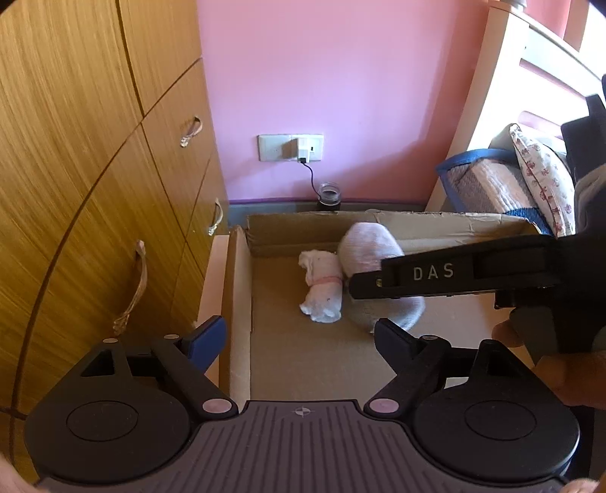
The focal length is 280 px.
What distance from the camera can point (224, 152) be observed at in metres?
0.71

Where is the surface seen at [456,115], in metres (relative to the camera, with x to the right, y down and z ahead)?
(0.426, -0.403, 0.634)

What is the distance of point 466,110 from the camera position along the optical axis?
57.5cm

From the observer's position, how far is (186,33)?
14.21 inches

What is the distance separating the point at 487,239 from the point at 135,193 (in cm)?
41.3

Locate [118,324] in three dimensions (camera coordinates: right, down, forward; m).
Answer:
(-0.194, 0.067, 0.251)

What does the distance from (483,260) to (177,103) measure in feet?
1.60

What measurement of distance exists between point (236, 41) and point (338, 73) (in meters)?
0.24

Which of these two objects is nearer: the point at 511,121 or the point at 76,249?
the point at 76,249

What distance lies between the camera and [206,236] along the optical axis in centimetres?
61.6

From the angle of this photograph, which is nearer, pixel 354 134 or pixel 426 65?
pixel 426 65

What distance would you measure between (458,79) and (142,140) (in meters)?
0.72

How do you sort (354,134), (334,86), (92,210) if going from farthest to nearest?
(354,134) > (334,86) > (92,210)

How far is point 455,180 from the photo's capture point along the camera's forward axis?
64.5 centimetres

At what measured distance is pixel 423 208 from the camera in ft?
2.99

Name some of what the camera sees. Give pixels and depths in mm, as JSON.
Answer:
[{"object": "bed", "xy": [492, 186], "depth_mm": 562}, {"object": "small white rolled sock", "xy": [321, 290], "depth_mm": 219}, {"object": "wooden wardrobe", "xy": [76, 159], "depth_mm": 178}, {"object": "cardboard box", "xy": [239, 288], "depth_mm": 208}, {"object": "pink wall", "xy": [341, 76], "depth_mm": 560}]

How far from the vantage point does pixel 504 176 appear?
575mm

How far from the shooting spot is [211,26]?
0.43 metres
